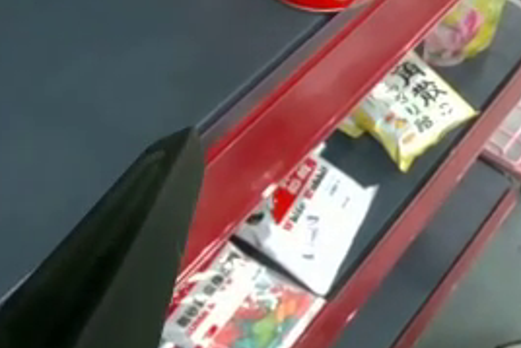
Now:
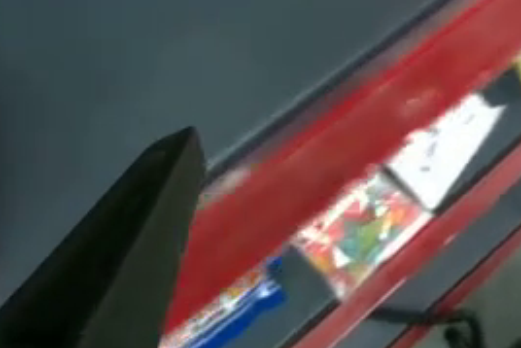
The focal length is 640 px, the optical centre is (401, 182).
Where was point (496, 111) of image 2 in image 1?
[371, 191]
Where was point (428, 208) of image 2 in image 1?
[320, 294]
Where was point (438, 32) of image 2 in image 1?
[256, 108]
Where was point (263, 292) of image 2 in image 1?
out of view
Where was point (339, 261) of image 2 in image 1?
out of view
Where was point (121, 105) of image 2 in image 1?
out of view
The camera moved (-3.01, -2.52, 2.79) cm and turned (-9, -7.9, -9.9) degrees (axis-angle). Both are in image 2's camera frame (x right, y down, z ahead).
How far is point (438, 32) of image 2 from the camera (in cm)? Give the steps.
In image 1: (256, 108)
Lens distortion: small
Without the rotation = (256, 108) rotated by (9, 7.9, 9.9) degrees = (367, -11)
Disparity in x = 367 - 438 = -71 px
Pixels from centre = 367 - 401 = -34 px
Depth = (focal length · move right - pixels from centre · move ahead) / disparity = (640 · (-3.01) - (-34) · 2.79) / (-71) = (-1926.4 - (-94.86)) / (-71) = -1831.54 / (-71) = 25.8 cm
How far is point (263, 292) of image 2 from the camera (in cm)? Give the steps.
In image 1: out of view, so can't triangulate
Depth ≈ 60.3 cm
